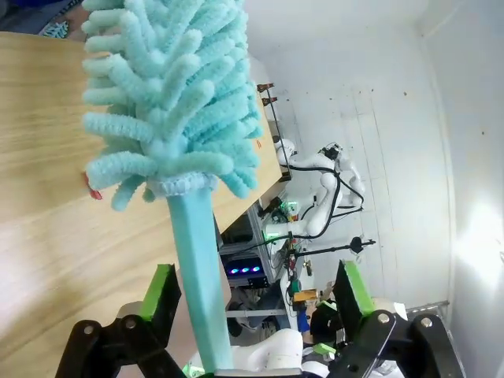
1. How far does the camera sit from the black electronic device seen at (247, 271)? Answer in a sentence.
It's 226.9 cm away.
